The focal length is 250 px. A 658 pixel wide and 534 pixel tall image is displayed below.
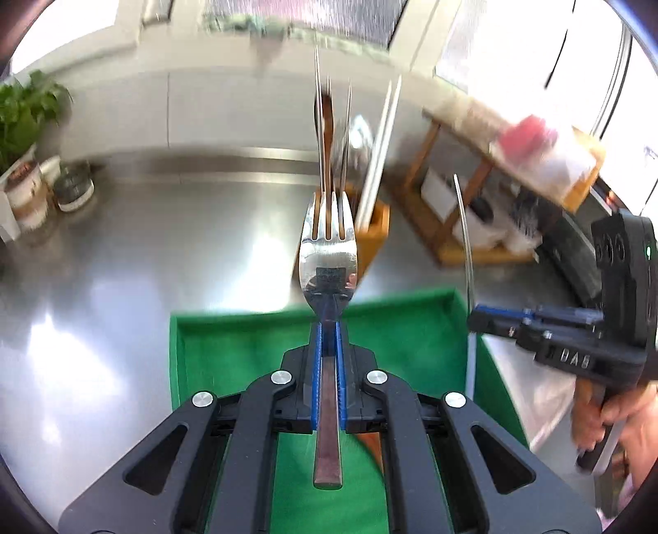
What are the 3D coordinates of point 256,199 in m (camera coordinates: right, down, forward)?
(-0.115, -0.103, 0.383)

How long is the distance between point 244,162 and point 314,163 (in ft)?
0.42

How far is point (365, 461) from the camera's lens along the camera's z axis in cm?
16.8

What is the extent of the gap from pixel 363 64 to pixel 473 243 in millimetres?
387

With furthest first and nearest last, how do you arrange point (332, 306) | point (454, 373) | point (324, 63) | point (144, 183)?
point (144, 183)
point (324, 63)
point (454, 373)
point (332, 306)

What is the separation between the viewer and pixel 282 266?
1.006ft

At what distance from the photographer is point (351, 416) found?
6.4 cm

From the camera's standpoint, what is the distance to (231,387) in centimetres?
18.6

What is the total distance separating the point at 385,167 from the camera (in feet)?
1.63

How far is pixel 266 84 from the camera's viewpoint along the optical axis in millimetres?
317

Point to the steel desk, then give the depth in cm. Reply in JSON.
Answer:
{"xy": [123, 267], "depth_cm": 23.4}

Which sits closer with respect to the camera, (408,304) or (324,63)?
(408,304)

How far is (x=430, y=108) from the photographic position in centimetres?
41.4

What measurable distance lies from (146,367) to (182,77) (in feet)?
1.30

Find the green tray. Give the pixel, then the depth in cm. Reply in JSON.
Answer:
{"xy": [255, 341], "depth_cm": 22.0}

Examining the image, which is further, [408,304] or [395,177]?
[395,177]

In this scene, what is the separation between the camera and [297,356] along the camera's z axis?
9.4 centimetres

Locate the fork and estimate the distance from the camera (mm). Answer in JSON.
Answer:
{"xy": [328, 247], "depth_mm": 129}

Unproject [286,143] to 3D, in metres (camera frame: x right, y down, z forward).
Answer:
(-0.075, -0.217, 0.415)

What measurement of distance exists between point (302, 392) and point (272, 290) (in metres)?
0.21
